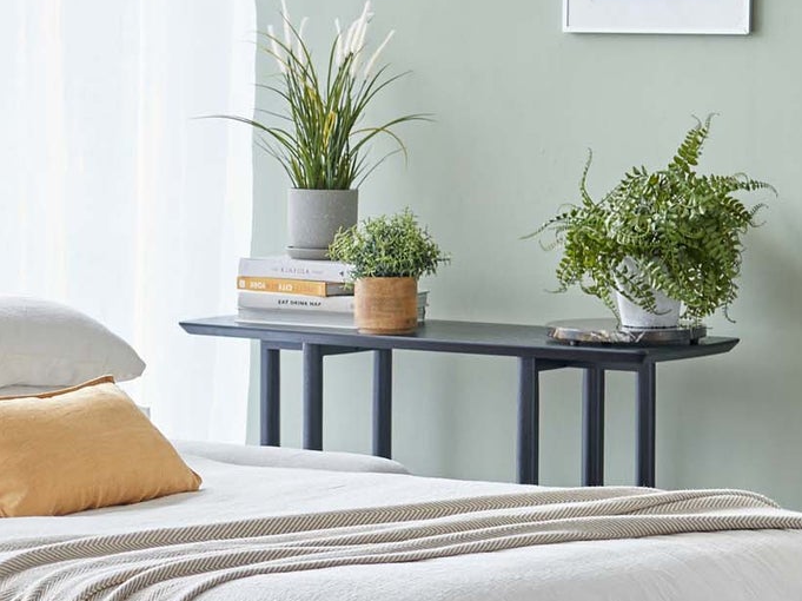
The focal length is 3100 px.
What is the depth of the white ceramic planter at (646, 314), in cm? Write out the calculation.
Edge pixels: (614, 310), (681, 314)
Actual size ~ 13.3 cm
Size in pixels = sqrt((681 - 614)**2 + (314 - 310)**2) = 67 px
Distance = focal length * actual size / size in pixels = 3100 * 13.3 / 67 = 615.4 cm
